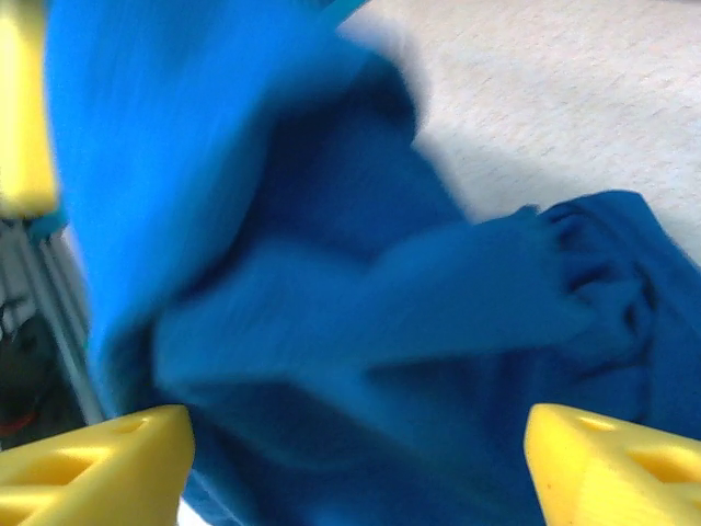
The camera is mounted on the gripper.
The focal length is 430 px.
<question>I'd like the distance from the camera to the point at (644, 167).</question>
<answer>365 mm</answer>
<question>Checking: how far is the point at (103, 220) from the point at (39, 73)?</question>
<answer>25 mm</answer>
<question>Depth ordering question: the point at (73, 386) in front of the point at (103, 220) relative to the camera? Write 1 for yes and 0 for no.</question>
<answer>0</answer>
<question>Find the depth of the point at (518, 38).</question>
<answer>517 mm</answer>
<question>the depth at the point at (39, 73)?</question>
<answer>70 mm</answer>
